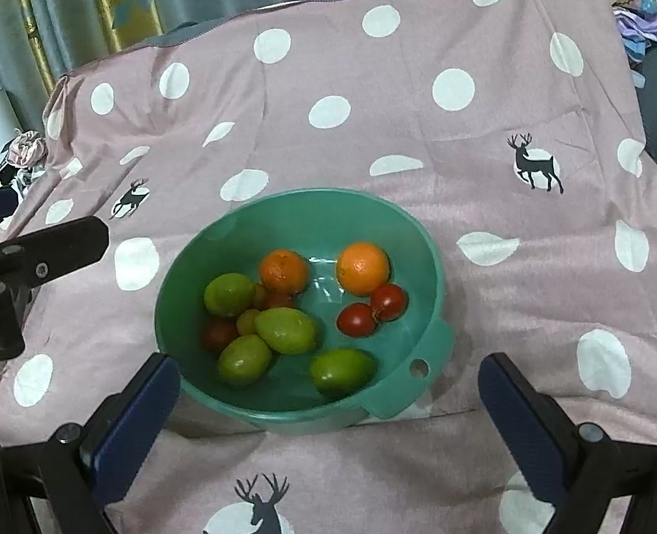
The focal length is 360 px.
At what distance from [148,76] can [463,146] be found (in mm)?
593

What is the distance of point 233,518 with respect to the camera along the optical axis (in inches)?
7.67

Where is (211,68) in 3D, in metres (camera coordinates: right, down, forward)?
(-0.220, -0.366, 0.570)

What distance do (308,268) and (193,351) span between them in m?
0.133

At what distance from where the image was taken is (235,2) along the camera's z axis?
31.71 inches

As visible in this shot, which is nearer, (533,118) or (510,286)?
(510,286)

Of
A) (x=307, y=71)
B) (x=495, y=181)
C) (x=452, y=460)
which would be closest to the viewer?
(x=452, y=460)

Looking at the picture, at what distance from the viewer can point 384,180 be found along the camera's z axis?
0.405m

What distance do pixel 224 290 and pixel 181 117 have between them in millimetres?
494

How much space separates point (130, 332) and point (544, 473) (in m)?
0.364

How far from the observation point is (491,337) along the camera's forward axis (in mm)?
270

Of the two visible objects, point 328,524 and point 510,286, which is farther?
point 510,286

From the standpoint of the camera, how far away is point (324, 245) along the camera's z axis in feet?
1.100

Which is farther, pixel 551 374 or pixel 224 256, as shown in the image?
pixel 224 256

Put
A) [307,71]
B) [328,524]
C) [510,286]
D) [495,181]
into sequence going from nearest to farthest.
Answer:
[328,524] < [510,286] < [495,181] < [307,71]

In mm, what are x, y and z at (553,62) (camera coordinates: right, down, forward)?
(320, -288, 376)

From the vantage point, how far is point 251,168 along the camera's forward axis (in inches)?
19.41

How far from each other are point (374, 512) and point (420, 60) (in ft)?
1.920

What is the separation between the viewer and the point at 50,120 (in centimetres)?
59.1

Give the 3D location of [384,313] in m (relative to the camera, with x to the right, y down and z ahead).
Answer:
(0.045, 0.037, 0.284)

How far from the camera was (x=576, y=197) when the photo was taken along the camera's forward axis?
1.239 feet

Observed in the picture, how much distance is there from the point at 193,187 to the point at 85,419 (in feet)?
1.138

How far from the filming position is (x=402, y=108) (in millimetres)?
514
